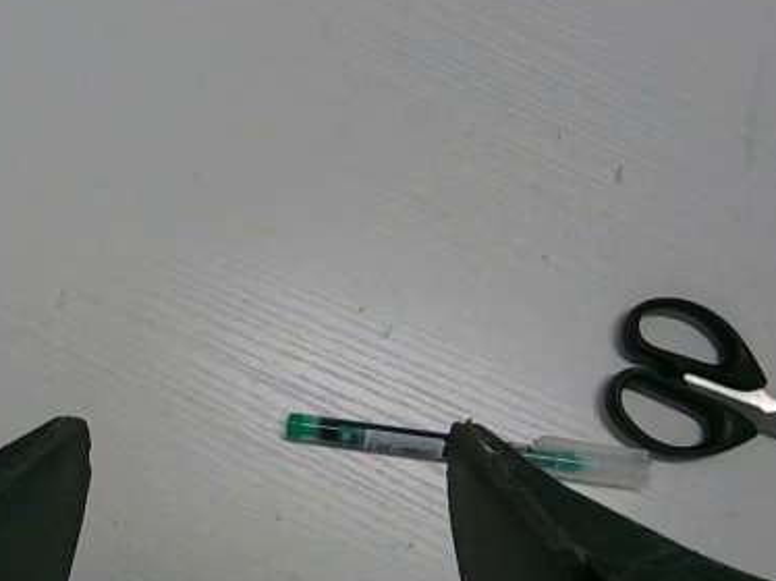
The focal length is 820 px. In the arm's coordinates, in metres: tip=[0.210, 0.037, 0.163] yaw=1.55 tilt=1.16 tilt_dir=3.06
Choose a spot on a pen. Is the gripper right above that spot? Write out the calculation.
Pen: pixel (573, 461)
Where the gripper would land: (227, 506)
Error right in the picture ≈ 0.130 m
Error up in the picture ≈ 0.018 m
Picture right, in the arm's axes = (cos(yaw), sin(yaw)) = (cos(1.55), sin(1.55)) = (0.021, 1.000)
Picture up, in the arm's axes = (-sin(yaw), cos(yaw)) = (-1.000, 0.021)
Move = error right * picture right + error up * picture up = 0.130 * (0.021, 1.000) + 0.018 * (-1.000, 0.021) = (-0.015, 0.130) m
Goal = tip + move = (0.210, 0.037) + (-0.015, 0.130) = (0.195, 0.167) m
Distance to move = sqrt((-0.015)^2 + 0.130^2) = 0.131 m
Lined up (within 0.02 m)? 0.131 >= 0.02, so no
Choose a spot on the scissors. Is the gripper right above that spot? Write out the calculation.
Scissors: pixel (721, 395)
Where the gripper would land: (227, 506)
Error right in the picture ≈ 0.195 m
Error up in the picture ≈ 0.045 m
Picture right, in the arm's axes = (cos(yaw), sin(yaw)) = (cos(1.55), sin(1.55)) = (0.021, 1.000)
Picture up, in the arm's axes = (-sin(yaw), cos(yaw)) = (-1.000, 0.021)
Move = error right * picture right + error up * picture up = 0.195 * (0.021, 1.000) + 0.045 * (-1.000, 0.021) = (-0.041, 0.196) m
Goal = tip + move = (0.210, 0.037) + (-0.041, 0.196) = (0.169, 0.233) m
Distance to move = sqrt((-0.041)^2 + 0.196^2) = 0.200 m
Lined up (within 0.02 m)? 0.200 >= 0.02, so no
